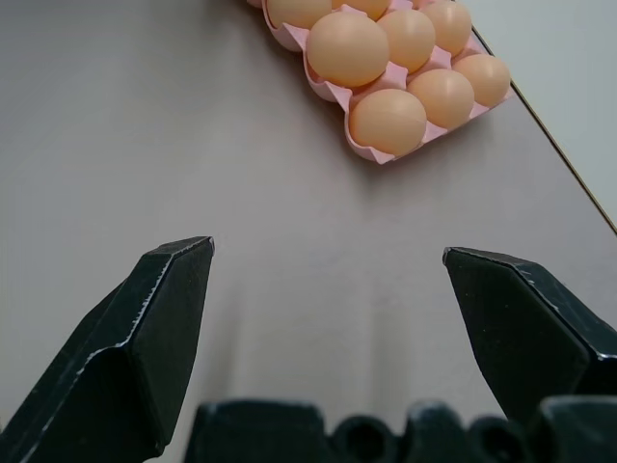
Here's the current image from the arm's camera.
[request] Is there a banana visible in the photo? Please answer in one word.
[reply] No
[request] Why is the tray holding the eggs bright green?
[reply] The tray holding the eggs is not green; it is pink.
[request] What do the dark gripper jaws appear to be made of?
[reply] The gripper jaws appear to be made of metal or hard plastic with a worn black finish.
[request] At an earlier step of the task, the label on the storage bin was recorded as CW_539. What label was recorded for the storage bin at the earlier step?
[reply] The label recorded for the storage bin was CW_539.
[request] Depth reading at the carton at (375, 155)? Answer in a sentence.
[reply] Measured from the camera, the carton at (375, 155) is 0.211 m away.
